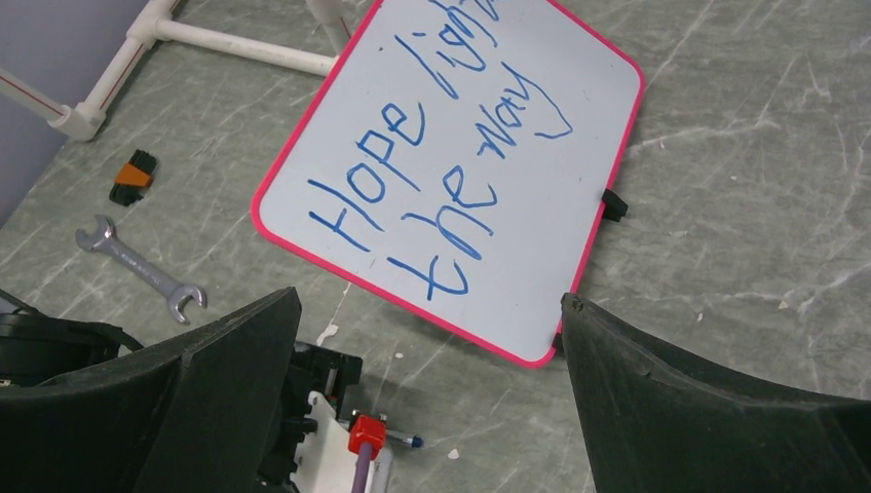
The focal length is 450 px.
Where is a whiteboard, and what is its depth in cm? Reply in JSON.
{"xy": [440, 177], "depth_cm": 38.1}
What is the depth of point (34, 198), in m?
0.608
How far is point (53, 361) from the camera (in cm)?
23.0
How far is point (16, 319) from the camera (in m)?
0.230
